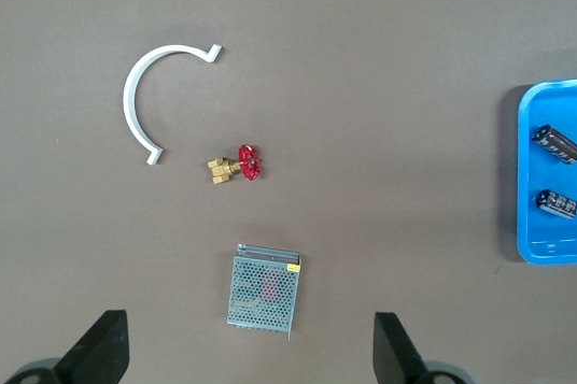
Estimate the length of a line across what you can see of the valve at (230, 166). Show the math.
Real span ≈ 7.2 cm
Edge pixels: (212, 172), (259, 159)
Apparent span = √((259 − 212)² + (172 − 159)²) = 49 px
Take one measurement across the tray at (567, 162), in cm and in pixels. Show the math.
Real span ≈ 26.3 cm
Edge pixels: (567, 80), (567, 262)
Apparent span = 262 − 80 = 182 px
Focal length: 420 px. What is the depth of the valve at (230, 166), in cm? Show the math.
Depth = focal length × real span ÷ apparent span = 420 × 7.2 ÷ 49 = 61.7 cm
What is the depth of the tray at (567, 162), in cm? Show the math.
Depth = focal length × real span ÷ apparent span = 420 × 26.3 ÷ 182 = 60.7 cm
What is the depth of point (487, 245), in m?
0.637
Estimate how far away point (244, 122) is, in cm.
62.2
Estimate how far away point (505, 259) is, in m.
0.639
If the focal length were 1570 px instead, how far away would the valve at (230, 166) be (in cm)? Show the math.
Depth = focal length × real span ÷ apparent span = 1570 × 7.2 ÷ 49 = 230.7 cm
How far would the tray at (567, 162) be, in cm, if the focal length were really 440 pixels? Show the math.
Depth = focal length × real span ÷ apparent span = 440 × 26.3 ÷ 182 = 63.6 cm
